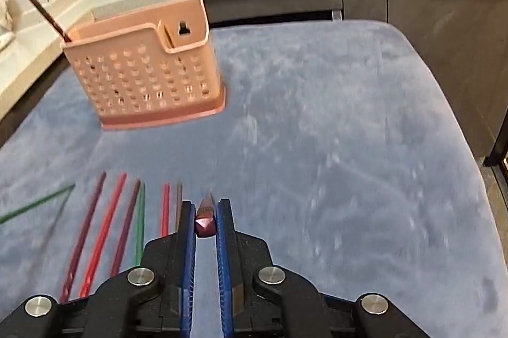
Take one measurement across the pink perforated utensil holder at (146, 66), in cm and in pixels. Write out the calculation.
Physical size ≈ 15.9 cm
Edge pixels: (134, 11), (154, 125)
Apparent size = √((154 - 134)² + (125 - 11)²) = 116 px
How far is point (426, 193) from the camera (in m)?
0.27
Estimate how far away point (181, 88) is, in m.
0.42
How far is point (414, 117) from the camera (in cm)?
34.5
